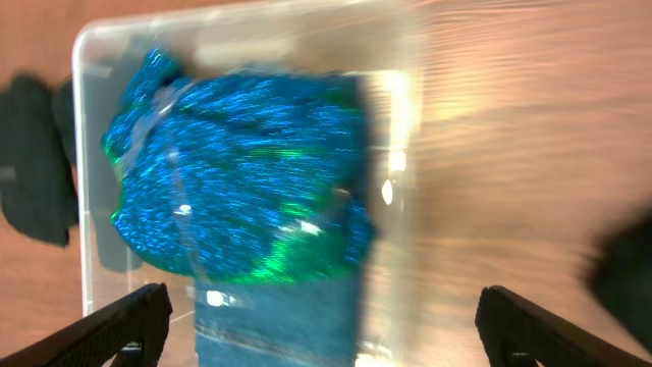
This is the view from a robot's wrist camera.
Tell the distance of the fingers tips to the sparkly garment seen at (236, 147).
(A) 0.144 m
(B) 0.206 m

A

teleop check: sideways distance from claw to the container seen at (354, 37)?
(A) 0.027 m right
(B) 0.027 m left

A

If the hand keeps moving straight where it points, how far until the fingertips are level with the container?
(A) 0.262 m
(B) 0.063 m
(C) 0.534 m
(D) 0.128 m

A

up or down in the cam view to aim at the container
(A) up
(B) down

A

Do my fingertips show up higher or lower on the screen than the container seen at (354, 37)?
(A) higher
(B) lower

B

